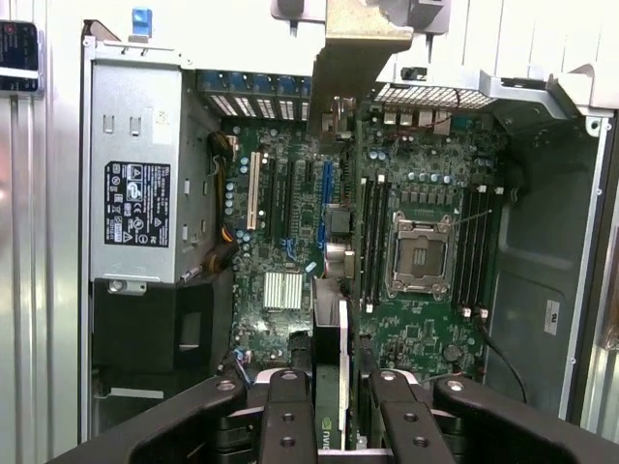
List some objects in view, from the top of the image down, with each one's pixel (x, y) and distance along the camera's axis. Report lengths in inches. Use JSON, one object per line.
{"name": "black electronic device", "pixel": [20, 57], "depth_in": 16.5}
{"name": "black RAM slot", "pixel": [290, 167], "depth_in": 16.9}
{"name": "black RAM slot", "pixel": [270, 197], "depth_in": 16.9}
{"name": "green motherboard", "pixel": [423, 205], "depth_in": 17.3}
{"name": "black RAM slot", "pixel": [368, 215], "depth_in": 17.2}
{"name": "black RAM slot", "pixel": [483, 220], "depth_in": 17.3}
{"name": "black RAM slot", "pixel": [472, 248], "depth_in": 17.4}
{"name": "silver CPU socket", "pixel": [418, 252], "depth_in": 17.4}
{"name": "black RAM slot", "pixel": [378, 262], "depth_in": 17.4}
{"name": "black RAM slot", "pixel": [370, 264], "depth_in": 17.4}
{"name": "black RAM slot", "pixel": [458, 278], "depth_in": 17.6}
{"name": "silver heatsink", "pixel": [282, 291], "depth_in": 17.4}

